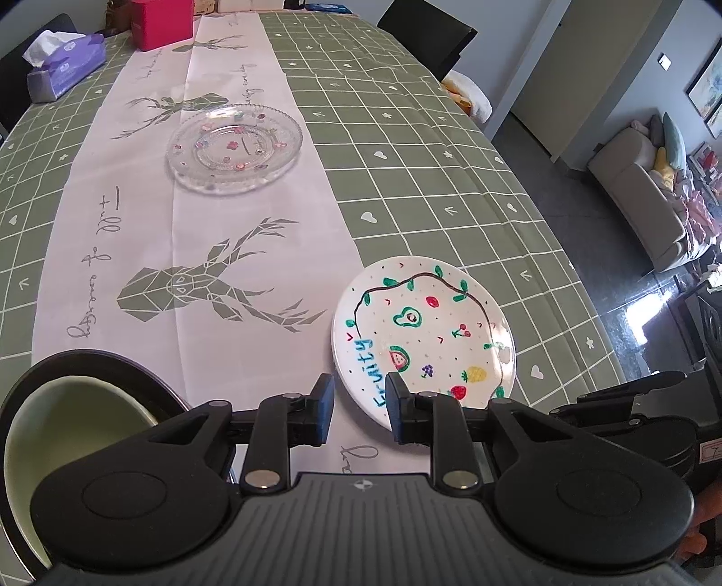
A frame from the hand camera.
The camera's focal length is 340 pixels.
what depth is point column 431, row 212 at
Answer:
13.4 in
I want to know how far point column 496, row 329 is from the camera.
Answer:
10.3 in
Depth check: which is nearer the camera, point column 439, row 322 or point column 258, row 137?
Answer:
point column 439, row 322
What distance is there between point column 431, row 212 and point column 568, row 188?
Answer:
89.0 in
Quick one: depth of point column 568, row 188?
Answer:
77.7 in
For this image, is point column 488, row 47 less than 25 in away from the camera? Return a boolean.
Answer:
false
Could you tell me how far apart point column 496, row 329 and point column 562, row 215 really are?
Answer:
76.8 in
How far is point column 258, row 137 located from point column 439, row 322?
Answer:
11.1 in
